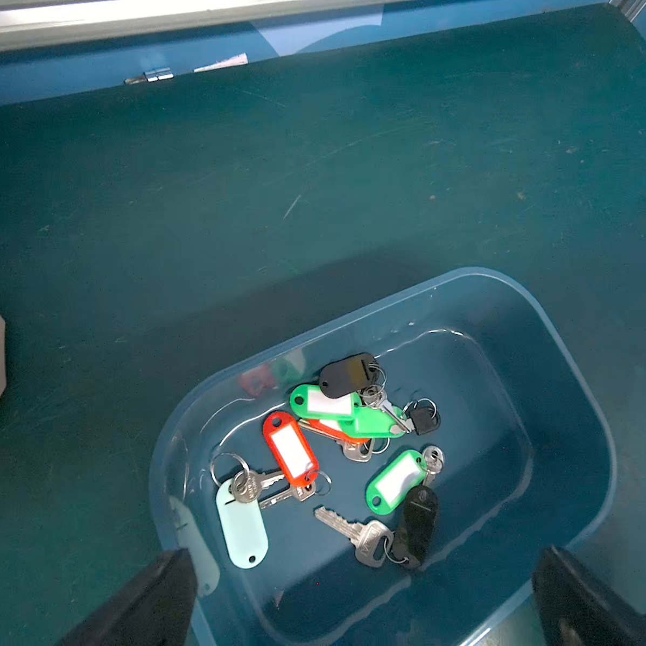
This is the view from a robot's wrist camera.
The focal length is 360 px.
Q: Advance the TCP 0.06 m along its approach direction: would it remain short of the black-tag key at (412,539)?
1. No
2. Yes
A: 2.
Q: Lateral shift needed to align the end effector with the black-tag key at (412,539)?
1. left: 0.029 m
2. right: 0.029 m
A: 2.
Q: Is the gap between the fingertips and the red-tagged key at (293,454) smaller than 0.068 m?
1. No
2. Yes
A: 1.
